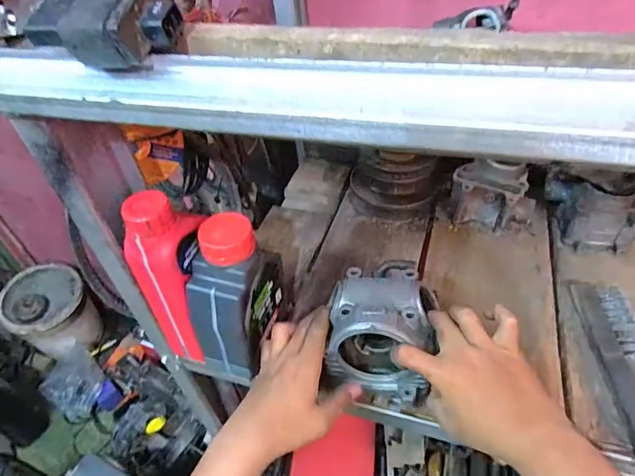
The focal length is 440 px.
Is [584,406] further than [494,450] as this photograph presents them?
Yes

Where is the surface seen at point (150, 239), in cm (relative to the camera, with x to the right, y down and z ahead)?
(-15.3, 0.2, 39.8)

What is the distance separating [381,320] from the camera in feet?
1.415

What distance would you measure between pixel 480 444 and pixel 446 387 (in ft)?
0.172

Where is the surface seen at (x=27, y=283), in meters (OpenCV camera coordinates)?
(-1.059, 0.165, 1.580)

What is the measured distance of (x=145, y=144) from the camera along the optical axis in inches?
18.17

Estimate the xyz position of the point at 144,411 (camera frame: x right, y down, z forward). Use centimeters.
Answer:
(-59.3, 59.4, 149.3)

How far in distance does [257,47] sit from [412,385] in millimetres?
369

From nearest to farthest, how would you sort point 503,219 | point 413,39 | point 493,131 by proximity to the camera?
point 493,131 → point 413,39 → point 503,219

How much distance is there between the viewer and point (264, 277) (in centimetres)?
48.0

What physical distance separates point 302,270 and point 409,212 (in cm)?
20.4

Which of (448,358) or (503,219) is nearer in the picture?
(448,358)

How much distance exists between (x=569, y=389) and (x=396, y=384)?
0.639 feet

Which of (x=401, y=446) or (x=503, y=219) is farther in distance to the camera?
(x=401, y=446)

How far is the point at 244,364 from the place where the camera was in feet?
1.567

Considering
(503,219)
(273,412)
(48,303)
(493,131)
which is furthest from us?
(48,303)

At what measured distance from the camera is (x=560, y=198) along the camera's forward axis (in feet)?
2.210

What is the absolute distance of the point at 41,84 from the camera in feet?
0.910

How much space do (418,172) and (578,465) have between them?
1.368 feet

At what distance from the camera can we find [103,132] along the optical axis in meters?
0.425

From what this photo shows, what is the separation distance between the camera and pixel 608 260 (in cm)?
62.8

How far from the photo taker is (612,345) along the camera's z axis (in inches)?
18.94

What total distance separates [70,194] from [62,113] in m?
0.126
